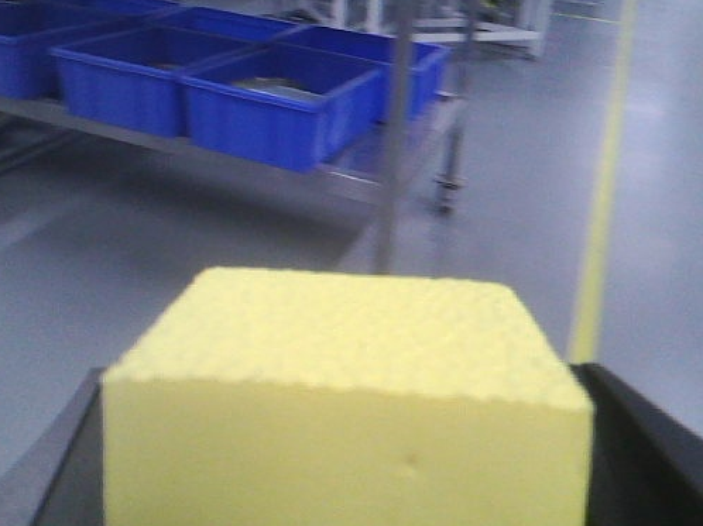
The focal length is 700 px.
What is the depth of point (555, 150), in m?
2.88
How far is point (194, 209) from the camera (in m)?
2.28
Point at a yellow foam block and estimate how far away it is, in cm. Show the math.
Position in the image: (346, 430)
Edge pixels: (105, 426), (592, 426)
Size in the image = 592 - 105 = 487 px
Physical size ~ 5.4 cm
Distance = focal length * physical size / size in the image = 700 * 5.4 / 487 = 7.8 cm
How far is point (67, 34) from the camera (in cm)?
196.9
